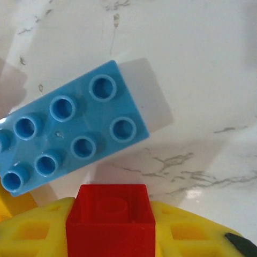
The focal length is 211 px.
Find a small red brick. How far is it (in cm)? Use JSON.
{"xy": [110, 220], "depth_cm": 7.3}
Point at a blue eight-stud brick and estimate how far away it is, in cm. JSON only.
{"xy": [64, 126], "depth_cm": 7.8}
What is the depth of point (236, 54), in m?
0.088
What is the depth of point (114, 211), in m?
0.079
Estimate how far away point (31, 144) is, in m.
0.081
